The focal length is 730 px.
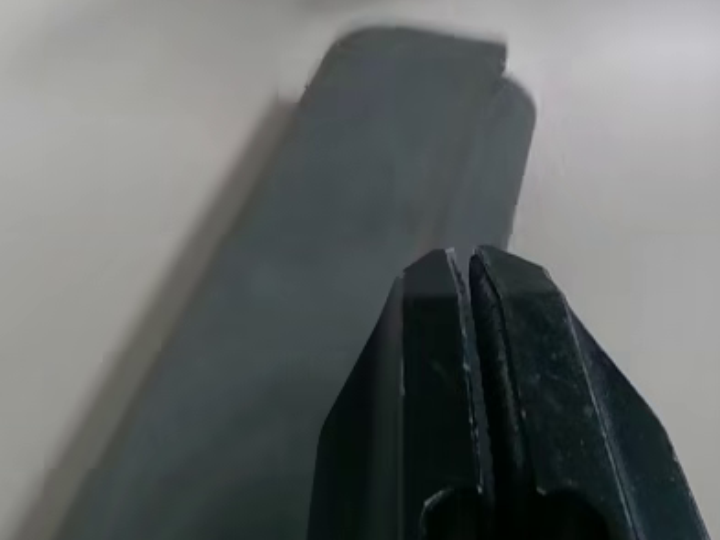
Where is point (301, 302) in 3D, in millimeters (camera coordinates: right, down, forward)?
(-11, 6, 143)

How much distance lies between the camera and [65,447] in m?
0.16

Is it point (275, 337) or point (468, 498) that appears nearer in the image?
point (468, 498)

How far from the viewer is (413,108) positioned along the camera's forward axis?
0.17 meters

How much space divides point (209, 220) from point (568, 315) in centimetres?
13.8

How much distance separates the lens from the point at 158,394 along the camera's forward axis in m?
0.13

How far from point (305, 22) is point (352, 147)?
94 mm

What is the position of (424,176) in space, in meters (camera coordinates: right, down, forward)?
(0.014, -0.021, 0.160)

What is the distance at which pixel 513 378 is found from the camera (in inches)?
2.61

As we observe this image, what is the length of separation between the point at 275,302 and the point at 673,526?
3.79 inches

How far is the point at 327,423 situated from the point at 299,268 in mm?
81

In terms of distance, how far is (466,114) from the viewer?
17.4cm

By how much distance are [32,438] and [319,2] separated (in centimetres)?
16.7

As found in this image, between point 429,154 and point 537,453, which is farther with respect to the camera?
point 429,154

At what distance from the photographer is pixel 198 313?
0.471ft

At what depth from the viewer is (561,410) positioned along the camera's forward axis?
0.208 ft

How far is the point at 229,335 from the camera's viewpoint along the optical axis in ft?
0.46

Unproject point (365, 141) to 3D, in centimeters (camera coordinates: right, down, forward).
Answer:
(0.1, -3.0, 16.9)

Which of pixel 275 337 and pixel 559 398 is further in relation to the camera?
pixel 275 337

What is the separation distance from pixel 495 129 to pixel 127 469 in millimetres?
112

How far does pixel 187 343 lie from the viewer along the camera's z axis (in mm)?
139
